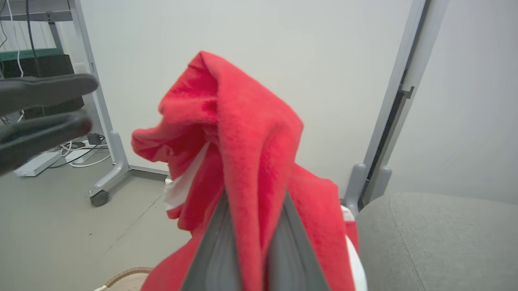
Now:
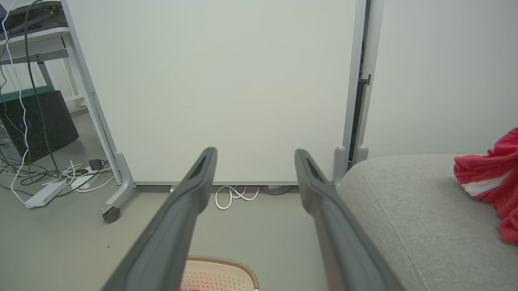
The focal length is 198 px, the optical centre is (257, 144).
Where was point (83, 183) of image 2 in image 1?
[77, 157]
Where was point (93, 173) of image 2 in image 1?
[90, 148]
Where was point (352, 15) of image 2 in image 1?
[406, 10]
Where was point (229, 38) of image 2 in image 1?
[250, 19]
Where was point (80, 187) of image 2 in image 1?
[74, 161]
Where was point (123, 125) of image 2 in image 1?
[121, 103]
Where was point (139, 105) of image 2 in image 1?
[140, 84]
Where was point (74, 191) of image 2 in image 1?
[67, 165]
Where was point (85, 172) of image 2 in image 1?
[82, 145]
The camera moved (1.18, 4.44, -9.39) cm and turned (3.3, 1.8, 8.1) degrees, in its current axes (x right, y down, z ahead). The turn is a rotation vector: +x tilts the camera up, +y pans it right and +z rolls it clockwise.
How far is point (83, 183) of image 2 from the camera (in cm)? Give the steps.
Match in image 1: (77, 157)
Lens distortion: too large to triangulate
Depth: about 106.5 cm
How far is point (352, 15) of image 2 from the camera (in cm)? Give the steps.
Match in image 1: (406, 10)
Lens distortion: too large to triangulate
Depth: about 57.1 cm
